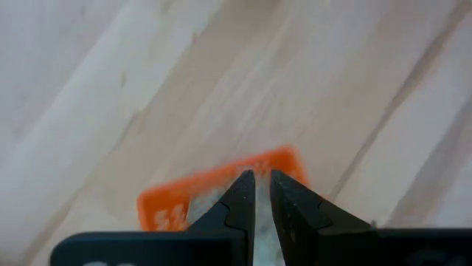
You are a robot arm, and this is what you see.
[request] Is the orange bin seen at [164, 199] left or right of the robot hand?
[reply] left
[request] How far ahead of the fingertips is the orange bin seen at [164, 199], measured along the gripper's pointing direction, in cm? No need to be exact.
[reply] about 5 cm
